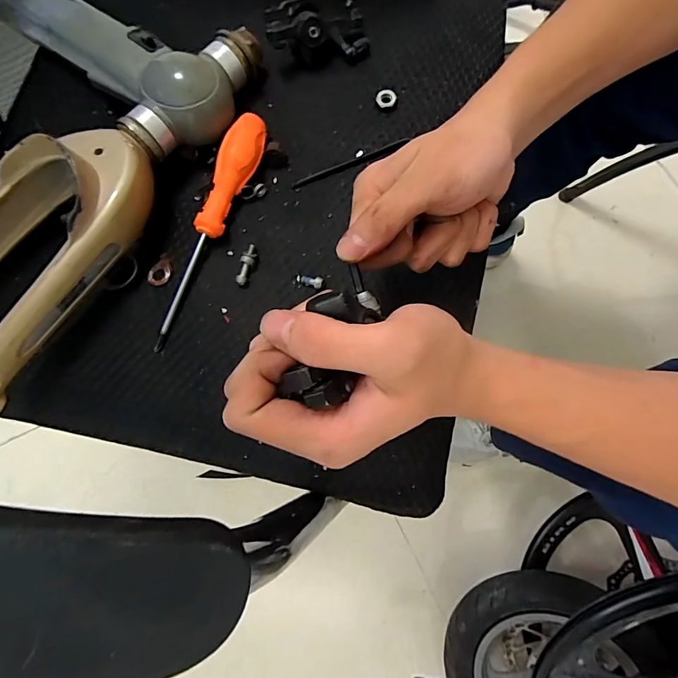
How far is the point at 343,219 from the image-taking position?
0.335m

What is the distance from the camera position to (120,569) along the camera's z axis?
124mm

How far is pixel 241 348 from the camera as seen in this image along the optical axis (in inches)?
12.40

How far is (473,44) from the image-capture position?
0.354 m

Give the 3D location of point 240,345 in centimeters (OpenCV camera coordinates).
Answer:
(-7.4, 0.3, 31.5)

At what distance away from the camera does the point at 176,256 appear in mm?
331

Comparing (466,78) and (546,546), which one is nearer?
(466,78)

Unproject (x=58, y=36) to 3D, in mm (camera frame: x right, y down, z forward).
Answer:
(-242, -263, 345)

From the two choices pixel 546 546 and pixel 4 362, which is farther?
pixel 546 546

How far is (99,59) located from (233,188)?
0.532 ft

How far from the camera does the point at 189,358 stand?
1.037ft

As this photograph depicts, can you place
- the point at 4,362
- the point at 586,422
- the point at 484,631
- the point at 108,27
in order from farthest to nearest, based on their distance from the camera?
the point at 484,631 > the point at 108,27 > the point at 4,362 > the point at 586,422

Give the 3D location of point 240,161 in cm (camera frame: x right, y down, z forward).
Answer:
(-7.7, -14.1, 32.1)

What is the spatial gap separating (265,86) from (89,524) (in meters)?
0.367

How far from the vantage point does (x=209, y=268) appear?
1.084 feet

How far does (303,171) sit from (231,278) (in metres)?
0.109

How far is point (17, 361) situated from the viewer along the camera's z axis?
0.945 ft

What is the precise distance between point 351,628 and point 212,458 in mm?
604

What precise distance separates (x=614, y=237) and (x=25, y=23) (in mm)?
935

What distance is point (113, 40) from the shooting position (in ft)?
1.098

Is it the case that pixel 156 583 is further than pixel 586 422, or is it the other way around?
pixel 586 422

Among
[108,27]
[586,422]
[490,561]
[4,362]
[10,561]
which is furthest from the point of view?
[490,561]

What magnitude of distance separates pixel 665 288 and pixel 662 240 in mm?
97
